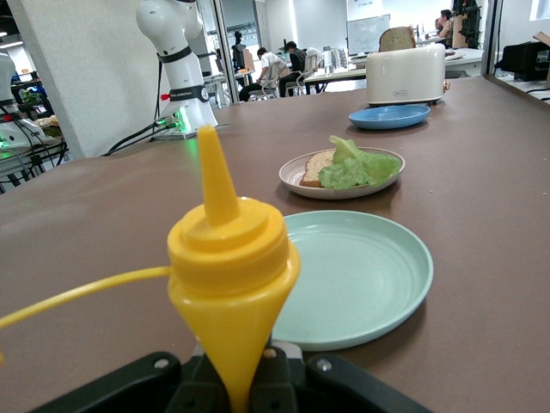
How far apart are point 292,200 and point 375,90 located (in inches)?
28.56

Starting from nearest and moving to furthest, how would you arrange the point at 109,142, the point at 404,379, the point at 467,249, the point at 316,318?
the point at 404,379 < the point at 316,318 < the point at 467,249 < the point at 109,142

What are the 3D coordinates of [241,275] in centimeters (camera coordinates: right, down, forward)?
(-1.0, 1.8, 9.0)

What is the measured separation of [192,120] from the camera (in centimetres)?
108.4

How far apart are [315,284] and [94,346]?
0.642 feet

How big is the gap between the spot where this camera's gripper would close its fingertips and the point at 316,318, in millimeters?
108

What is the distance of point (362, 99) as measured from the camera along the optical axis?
4.192 feet

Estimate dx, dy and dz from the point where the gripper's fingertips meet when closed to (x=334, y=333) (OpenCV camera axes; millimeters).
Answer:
(53, 31, 78)

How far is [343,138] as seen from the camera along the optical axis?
788 mm

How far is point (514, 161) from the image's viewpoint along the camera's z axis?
513 millimetres

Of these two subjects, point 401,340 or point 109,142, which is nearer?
point 401,340

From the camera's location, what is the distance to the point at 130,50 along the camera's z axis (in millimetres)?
1299

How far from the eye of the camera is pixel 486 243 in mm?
330

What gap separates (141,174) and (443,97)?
948 millimetres

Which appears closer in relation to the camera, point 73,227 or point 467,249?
point 467,249

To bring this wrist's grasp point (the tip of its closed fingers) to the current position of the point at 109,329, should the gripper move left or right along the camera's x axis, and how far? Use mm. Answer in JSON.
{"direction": "left", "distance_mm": 138}

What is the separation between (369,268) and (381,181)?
0.539 feet

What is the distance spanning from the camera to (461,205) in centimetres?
40.8

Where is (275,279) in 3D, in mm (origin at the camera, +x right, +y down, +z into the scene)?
(0, 21, 97)

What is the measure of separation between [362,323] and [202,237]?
0.632 feet

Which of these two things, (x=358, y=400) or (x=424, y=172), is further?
(x=424, y=172)

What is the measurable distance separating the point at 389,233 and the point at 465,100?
33.43 inches

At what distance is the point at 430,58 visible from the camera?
954 millimetres

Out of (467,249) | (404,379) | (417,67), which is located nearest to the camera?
(404,379)

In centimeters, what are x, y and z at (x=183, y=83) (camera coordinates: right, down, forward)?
(-29.7, -39.4, 105.2)

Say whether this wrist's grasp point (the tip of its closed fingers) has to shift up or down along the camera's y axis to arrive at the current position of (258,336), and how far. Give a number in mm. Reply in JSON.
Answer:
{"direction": "up", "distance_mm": 22}

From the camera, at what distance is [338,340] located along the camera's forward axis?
0.694 feet
